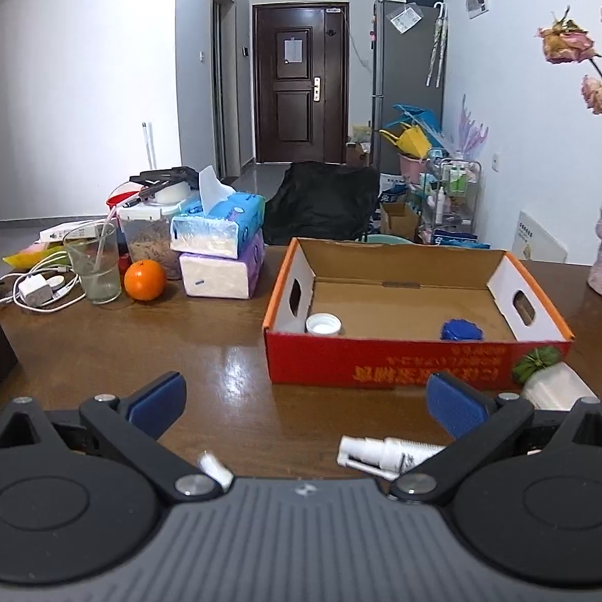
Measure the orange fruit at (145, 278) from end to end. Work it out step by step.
Actual size ≈ 6.1 cm
Endpoints: (145, 259), (145, 301)
Size in pixels = 301 - 259 = 42 px
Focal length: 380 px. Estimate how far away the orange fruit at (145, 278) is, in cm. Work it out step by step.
Depth = focal length × actual size / size in pixels = 380 × 6.1 / 42 = 55.2 cm
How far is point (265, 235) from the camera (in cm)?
166.8
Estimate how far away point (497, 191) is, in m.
1.751
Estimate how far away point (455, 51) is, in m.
2.233
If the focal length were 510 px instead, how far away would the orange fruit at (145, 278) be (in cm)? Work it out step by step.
Depth = focal length × actual size / size in pixels = 510 × 6.1 / 42 = 74.1 cm
